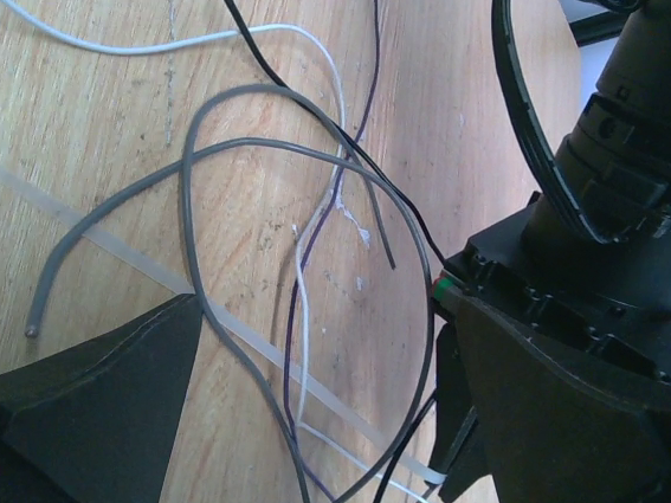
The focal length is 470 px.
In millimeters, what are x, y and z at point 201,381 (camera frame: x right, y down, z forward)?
(-46, 44, 159)

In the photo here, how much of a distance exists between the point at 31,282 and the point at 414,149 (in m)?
0.215

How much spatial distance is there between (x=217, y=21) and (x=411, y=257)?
0.525 ft

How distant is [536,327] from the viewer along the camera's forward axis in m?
0.145

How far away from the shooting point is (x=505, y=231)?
6.82 inches

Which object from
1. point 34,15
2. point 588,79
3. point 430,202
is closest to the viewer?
point 34,15

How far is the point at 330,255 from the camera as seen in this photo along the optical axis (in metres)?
0.214

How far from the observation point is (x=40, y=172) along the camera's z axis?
12.2 centimetres

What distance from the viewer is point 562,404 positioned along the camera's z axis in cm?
8.2

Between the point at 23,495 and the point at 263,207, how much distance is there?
129mm

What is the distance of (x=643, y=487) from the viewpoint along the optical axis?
0.062 meters

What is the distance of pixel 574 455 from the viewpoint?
0.078m

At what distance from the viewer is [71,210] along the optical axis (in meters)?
0.128

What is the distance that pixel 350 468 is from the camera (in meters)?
0.221

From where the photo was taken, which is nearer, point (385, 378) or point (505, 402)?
point (505, 402)

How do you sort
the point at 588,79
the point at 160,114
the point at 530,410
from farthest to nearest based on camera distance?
1. the point at 588,79
2. the point at 160,114
3. the point at 530,410

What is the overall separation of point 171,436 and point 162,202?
7.1 cm

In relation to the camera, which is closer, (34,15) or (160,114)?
(34,15)

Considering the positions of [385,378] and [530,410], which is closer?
[530,410]

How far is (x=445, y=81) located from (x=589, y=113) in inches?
7.48

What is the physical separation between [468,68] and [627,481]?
13.15 inches

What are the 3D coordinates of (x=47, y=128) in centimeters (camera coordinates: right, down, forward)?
(-7.7, -3.3, 12.4)

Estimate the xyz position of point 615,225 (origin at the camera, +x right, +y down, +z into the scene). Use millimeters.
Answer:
(80, -7, 130)
